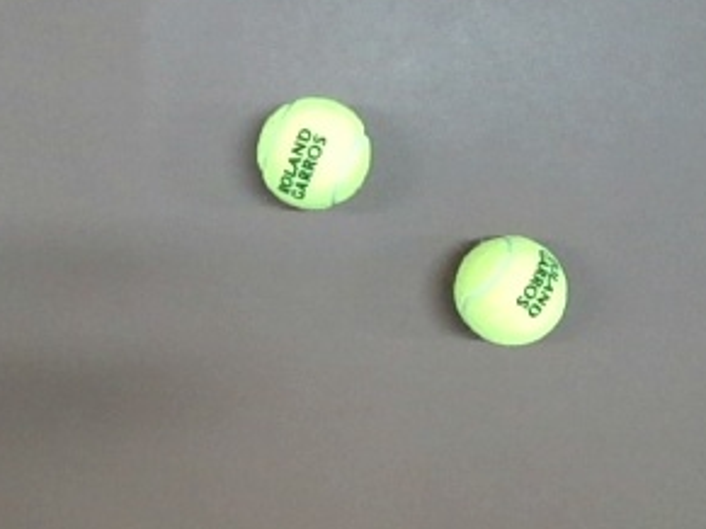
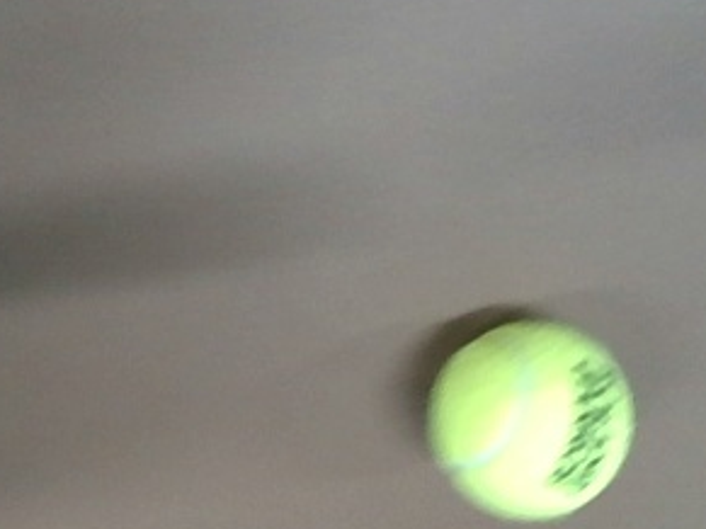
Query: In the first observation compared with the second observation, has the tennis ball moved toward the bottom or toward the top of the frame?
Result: Toward the top
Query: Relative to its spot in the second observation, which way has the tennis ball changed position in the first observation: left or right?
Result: Left
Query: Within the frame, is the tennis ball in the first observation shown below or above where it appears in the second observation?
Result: Above
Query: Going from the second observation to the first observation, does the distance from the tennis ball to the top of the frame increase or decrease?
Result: Decrease
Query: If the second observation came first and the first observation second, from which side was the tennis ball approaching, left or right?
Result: Right
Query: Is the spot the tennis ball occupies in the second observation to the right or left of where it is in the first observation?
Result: Right
